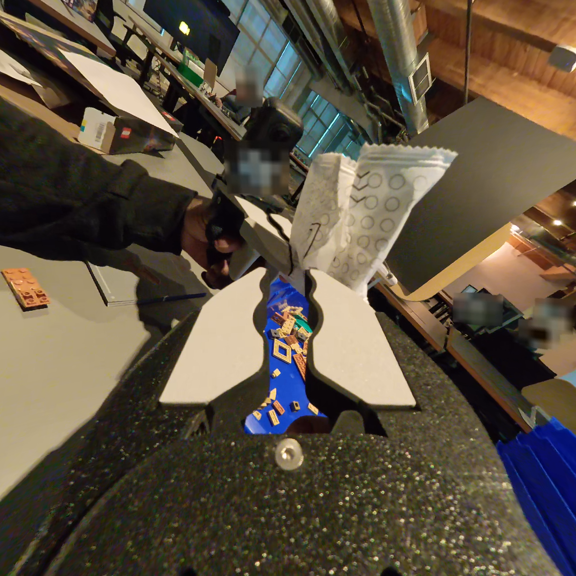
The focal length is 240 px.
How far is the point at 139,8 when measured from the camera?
4.98 metres

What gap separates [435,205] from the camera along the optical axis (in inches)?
20.02

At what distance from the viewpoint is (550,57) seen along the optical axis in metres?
2.31

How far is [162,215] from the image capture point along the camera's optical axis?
0.881 feet

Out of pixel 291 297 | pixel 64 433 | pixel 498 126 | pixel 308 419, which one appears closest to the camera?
pixel 308 419

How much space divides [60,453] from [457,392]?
0.23 metres

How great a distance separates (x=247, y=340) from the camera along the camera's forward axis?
0.267 ft

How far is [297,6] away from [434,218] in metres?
6.62

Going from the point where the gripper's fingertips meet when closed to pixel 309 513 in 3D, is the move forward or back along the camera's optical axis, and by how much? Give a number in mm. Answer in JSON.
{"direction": "back", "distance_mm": 102}

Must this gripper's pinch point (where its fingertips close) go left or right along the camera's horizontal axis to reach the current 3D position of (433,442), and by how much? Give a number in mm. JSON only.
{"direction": "right", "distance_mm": 34}

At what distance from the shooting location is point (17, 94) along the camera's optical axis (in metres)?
0.40

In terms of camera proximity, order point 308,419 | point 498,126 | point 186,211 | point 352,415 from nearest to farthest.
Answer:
point 352,415
point 308,419
point 186,211
point 498,126

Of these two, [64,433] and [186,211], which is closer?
[64,433]

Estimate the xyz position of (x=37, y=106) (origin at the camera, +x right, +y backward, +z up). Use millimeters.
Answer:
(-432, -416, 312)

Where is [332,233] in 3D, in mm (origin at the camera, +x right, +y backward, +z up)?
(25, -138, 31)

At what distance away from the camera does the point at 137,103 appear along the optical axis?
49.8 cm

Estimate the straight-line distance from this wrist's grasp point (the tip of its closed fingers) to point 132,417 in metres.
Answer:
0.10

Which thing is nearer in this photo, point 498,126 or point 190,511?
point 190,511

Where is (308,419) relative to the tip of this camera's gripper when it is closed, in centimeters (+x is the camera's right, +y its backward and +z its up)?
(0.8, 4.6, -6.3)

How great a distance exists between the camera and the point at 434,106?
183.19 inches

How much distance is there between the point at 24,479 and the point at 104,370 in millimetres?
78

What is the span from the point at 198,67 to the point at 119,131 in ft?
13.87

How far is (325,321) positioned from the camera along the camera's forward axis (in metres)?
0.09

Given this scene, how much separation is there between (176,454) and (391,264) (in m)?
0.54

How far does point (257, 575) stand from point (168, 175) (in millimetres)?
663

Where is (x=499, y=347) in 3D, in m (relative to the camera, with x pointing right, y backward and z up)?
(1.722, -1.971, -0.486)
